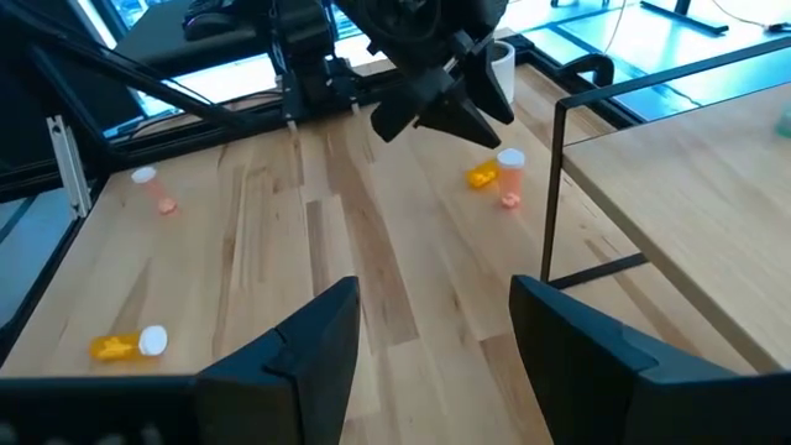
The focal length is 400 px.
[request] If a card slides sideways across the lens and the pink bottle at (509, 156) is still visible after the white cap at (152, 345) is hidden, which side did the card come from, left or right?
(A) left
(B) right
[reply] A
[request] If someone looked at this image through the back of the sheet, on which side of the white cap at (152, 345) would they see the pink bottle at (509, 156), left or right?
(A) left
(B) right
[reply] A
